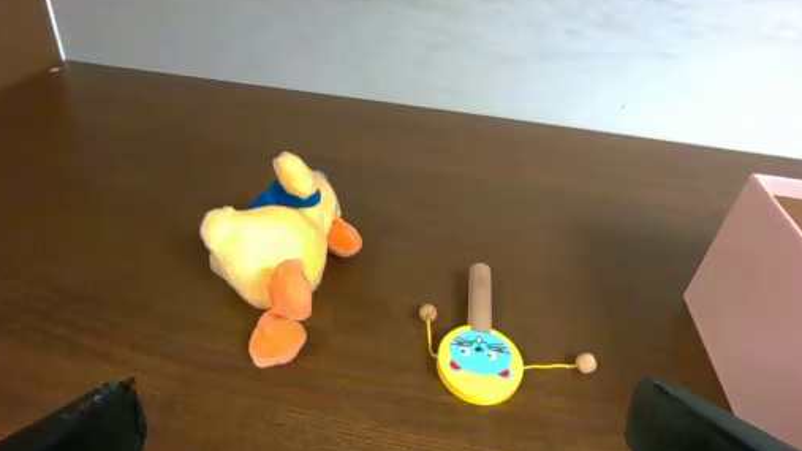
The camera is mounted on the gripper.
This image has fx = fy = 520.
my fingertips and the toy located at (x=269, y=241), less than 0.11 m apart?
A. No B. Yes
A. No

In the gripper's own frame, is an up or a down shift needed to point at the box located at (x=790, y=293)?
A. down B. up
A. down

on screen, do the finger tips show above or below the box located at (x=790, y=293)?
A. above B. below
B. below

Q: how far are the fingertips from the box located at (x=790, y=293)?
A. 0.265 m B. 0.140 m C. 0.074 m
A. 0.265 m

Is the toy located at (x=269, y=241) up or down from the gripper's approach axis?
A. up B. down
B. down

